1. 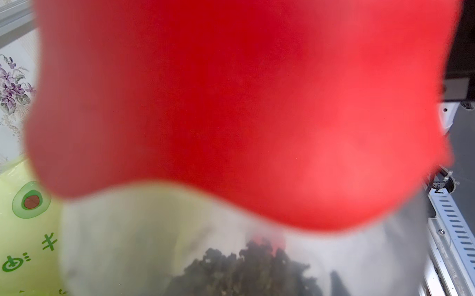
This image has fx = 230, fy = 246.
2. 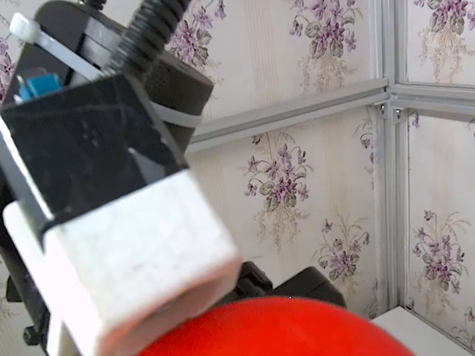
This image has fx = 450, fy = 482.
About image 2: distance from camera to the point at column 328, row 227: 782 millimetres
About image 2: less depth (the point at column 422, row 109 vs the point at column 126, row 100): The point at column 126, row 100
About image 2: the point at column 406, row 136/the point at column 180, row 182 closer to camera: The point at column 180, row 182
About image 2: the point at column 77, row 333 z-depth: 69 millimetres
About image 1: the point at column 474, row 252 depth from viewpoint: 405 millimetres
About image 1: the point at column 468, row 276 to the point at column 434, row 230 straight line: 82 millimetres
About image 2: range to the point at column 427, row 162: 731 millimetres
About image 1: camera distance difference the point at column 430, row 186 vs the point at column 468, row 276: 117 millimetres
